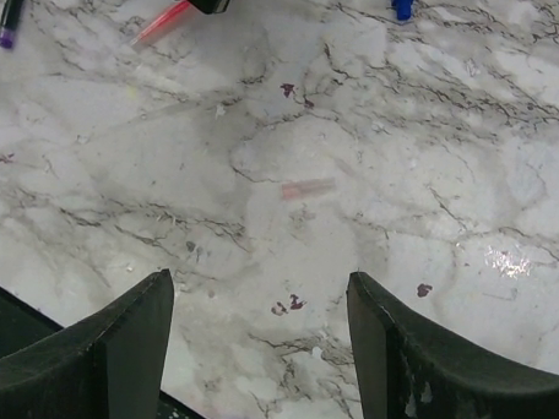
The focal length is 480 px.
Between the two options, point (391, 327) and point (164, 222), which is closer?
point (391, 327)

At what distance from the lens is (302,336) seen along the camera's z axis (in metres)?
0.300

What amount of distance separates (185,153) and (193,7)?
0.098m

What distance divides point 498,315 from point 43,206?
30.1 centimetres

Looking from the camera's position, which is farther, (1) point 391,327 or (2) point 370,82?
(2) point 370,82

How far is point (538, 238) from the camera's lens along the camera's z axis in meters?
0.290

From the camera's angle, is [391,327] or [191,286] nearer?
[391,327]

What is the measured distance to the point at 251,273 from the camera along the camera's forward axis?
305mm

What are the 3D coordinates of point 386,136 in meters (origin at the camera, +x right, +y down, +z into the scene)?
(0.067, -0.046, 0.303)

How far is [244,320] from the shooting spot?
304 millimetres

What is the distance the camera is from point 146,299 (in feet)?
0.390

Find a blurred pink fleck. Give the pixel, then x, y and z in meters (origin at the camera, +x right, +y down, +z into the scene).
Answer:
(305, 188), at (0.017, -0.013, 0.304)

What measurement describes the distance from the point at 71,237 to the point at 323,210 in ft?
0.550

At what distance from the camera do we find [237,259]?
0.307 m

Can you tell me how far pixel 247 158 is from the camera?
311mm

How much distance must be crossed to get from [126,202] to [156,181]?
24mm

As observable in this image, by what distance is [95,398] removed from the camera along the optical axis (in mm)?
86

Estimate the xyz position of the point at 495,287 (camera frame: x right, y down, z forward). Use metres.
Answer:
(0.132, 0.047, 0.290)
